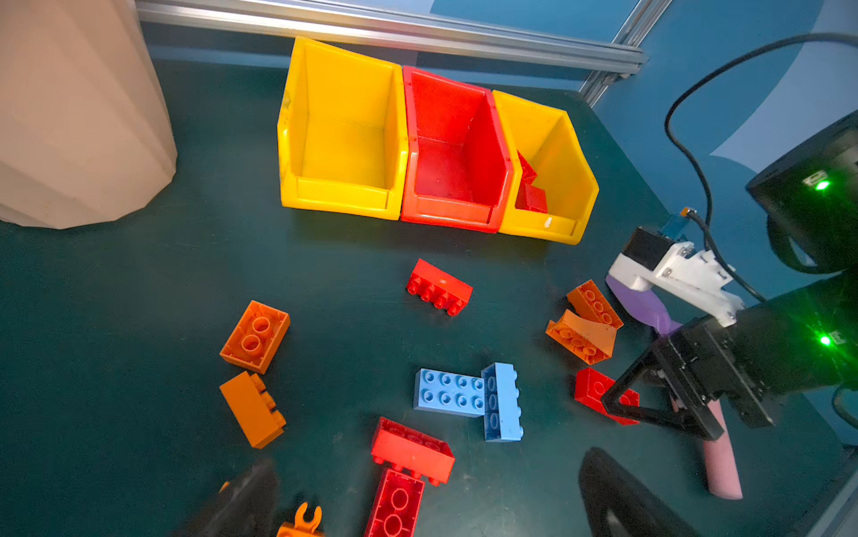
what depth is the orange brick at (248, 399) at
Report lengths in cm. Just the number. 21.7
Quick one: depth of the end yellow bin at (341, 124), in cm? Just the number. 39.4
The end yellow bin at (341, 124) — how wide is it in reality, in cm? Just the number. 11.9
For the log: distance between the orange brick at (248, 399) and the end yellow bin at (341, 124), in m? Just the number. 0.332
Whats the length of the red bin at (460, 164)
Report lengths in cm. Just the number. 18.3
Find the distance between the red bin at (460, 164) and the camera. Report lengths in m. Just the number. 0.426
